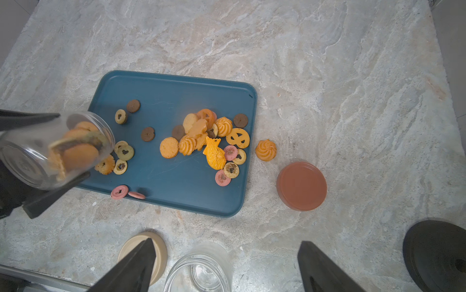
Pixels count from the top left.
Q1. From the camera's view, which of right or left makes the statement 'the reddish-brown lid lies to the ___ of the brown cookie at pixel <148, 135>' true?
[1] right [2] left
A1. 1

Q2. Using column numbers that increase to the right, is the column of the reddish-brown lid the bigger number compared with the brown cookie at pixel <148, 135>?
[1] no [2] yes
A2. 2

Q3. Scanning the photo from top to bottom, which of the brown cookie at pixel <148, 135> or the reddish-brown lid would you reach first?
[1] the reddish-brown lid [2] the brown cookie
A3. 2

